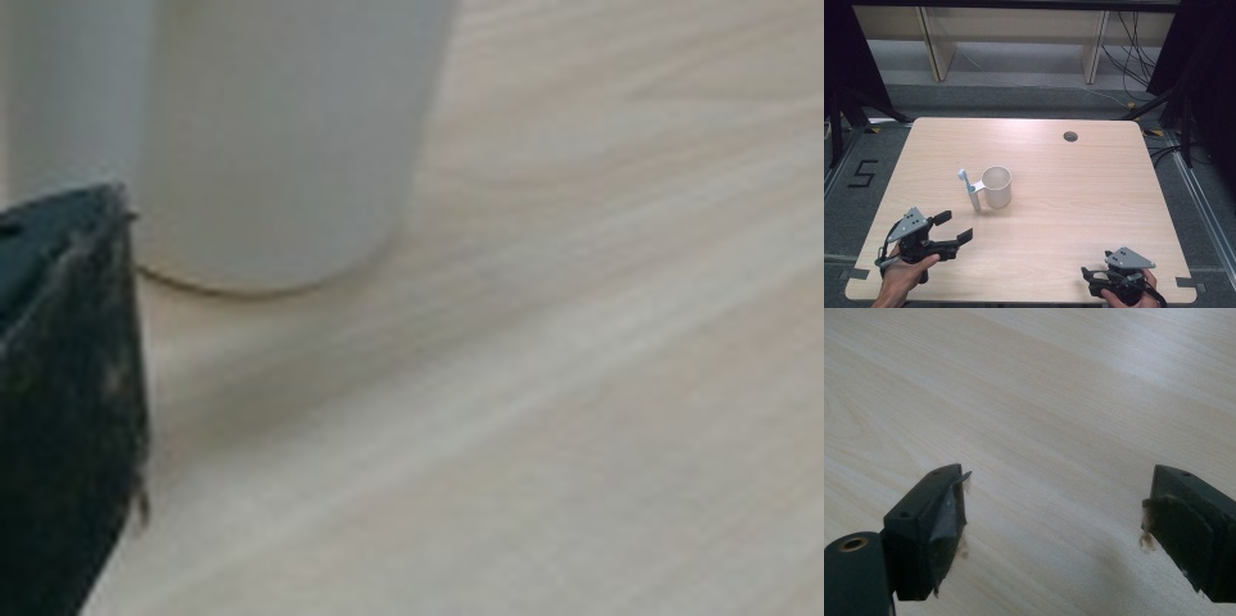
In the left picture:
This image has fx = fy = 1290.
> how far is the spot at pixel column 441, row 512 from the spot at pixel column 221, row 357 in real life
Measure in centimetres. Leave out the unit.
5.1
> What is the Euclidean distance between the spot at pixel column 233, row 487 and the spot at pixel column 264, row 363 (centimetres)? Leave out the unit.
2.8
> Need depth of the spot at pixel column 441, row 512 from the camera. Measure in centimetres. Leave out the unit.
23.0
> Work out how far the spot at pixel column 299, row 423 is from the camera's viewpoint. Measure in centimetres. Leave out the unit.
23.8
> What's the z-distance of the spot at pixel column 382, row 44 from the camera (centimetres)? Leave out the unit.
21.9
